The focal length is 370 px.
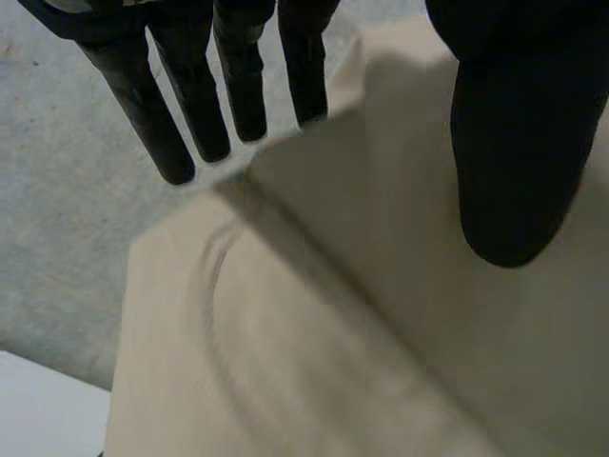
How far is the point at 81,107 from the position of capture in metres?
0.456

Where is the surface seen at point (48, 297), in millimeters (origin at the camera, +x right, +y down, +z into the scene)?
(-330, 84, 474)

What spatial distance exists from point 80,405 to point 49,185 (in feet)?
0.907

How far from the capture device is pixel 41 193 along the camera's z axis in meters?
0.456

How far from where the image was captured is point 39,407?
0.438 m

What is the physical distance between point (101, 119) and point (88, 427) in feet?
1.244

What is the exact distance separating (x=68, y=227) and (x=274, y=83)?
33.1 centimetres

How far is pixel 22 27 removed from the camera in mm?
427

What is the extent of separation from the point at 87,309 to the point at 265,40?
43.4cm

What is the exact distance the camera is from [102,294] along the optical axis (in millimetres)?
493

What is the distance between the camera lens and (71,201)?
1.531 feet

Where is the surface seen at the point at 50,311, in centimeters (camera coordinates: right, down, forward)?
(-32.8, 10.3, 47.8)

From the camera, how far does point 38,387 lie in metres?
0.450

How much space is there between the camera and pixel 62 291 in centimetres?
47.8

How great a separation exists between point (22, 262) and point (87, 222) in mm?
89

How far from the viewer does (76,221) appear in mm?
472

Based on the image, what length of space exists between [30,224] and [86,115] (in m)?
0.150

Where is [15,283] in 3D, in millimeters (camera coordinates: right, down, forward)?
(-361, 64, 461)
